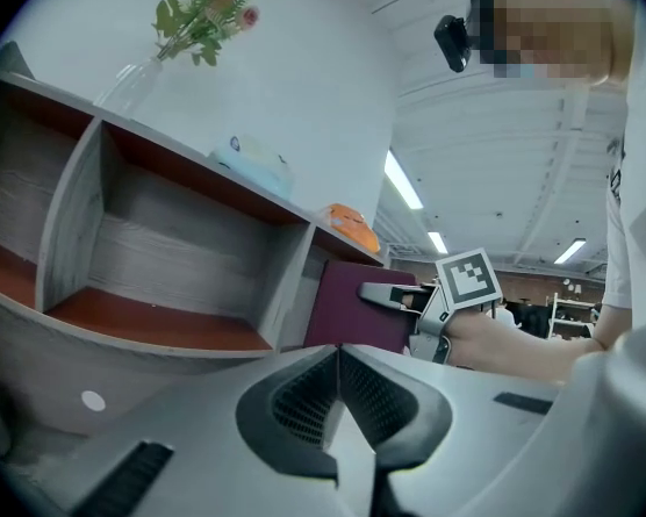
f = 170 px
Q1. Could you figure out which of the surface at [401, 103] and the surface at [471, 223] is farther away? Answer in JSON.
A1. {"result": "surface at [471, 223]"}

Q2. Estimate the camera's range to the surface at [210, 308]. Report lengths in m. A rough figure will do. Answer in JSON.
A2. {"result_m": 0.3}

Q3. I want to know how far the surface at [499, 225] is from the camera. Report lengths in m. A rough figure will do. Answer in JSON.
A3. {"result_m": 2.3}

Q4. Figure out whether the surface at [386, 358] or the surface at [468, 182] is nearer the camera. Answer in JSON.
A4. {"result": "surface at [386, 358]"}

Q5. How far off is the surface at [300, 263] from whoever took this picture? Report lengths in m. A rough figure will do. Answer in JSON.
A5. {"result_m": 0.3}

